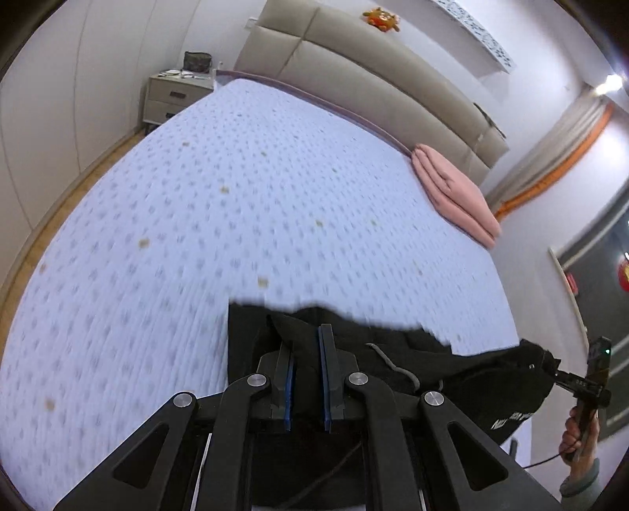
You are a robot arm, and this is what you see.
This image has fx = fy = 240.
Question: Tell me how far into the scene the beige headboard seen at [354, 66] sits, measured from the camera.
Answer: 100.0 cm

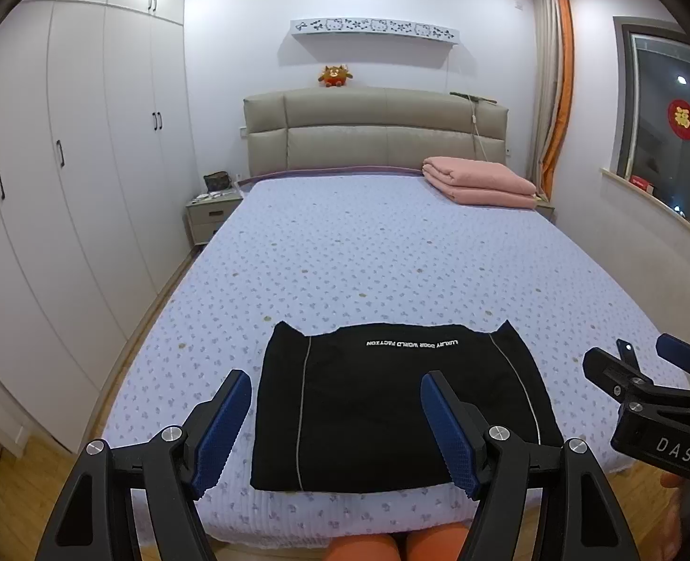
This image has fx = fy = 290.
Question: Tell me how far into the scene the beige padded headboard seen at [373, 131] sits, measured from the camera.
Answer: 181.9 cm

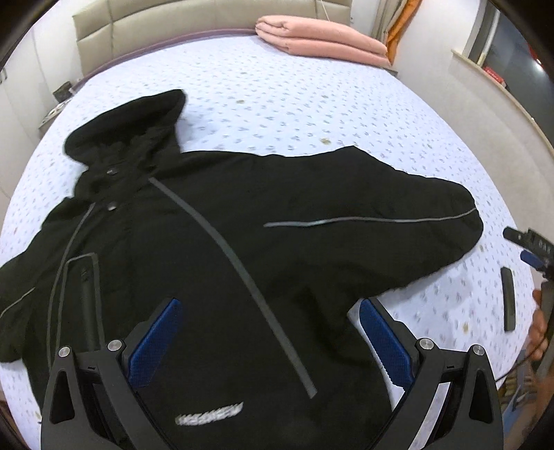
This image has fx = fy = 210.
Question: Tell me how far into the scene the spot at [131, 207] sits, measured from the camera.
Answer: 26.1 cm

